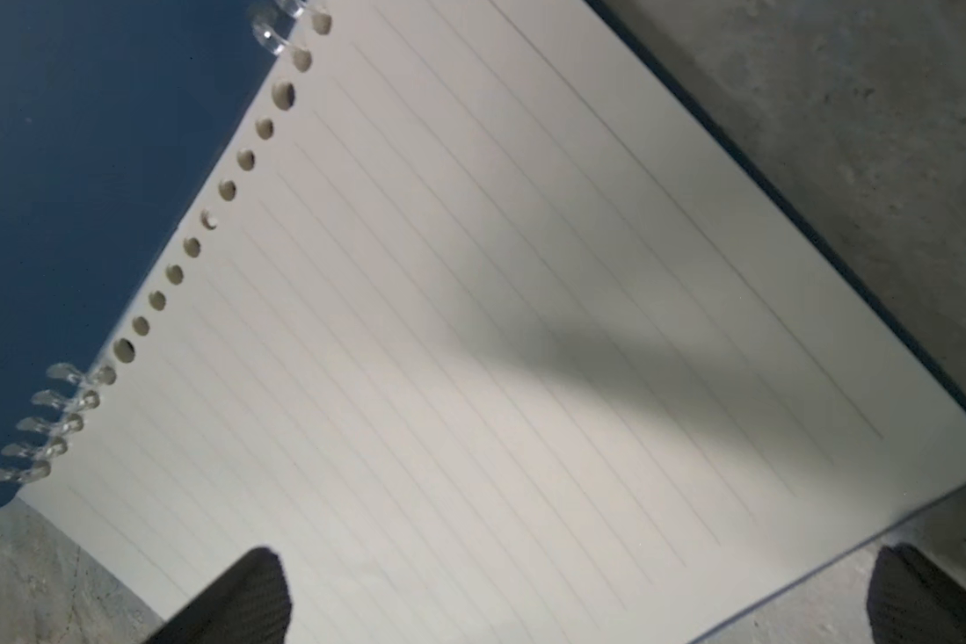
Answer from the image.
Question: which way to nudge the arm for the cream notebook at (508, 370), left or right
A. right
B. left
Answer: B

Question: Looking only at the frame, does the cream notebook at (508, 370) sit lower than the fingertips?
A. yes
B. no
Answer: B

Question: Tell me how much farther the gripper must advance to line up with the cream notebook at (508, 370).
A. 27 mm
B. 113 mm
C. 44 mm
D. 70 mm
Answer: C

